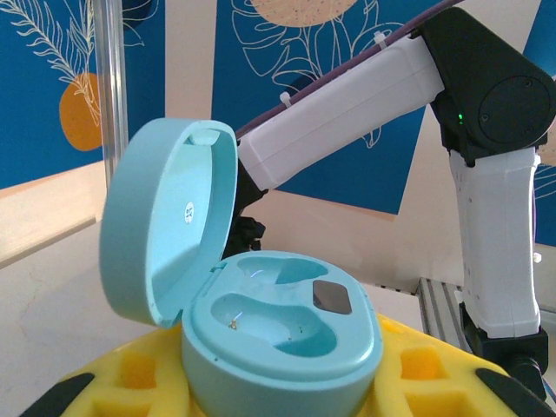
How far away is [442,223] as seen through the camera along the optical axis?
668 mm

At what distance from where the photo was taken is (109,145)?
0.78 m

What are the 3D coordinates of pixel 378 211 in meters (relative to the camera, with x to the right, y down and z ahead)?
(0.203, 0.007, 0.695)

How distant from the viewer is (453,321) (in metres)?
0.59

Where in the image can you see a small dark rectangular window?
[332, 297]

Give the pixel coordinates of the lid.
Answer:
(169,230)

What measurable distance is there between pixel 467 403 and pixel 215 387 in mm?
47

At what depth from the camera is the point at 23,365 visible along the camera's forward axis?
0.41 metres

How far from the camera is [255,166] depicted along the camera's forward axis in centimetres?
30.7

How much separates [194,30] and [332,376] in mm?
748

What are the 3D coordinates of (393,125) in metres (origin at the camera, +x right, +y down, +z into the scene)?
(0.215, -0.153, 0.634)

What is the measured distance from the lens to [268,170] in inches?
12.16

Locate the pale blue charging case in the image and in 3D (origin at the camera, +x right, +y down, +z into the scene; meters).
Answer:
[282, 334], at (0.001, 0.029, 0.077)

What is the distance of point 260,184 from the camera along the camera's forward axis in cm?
31.2

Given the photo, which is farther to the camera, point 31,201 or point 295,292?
point 31,201

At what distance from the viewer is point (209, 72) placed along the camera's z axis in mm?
698

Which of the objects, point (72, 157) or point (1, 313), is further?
point (72, 157)

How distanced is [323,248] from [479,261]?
441 millimetres

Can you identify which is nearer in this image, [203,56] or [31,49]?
[31,49]

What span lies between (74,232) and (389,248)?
681mm
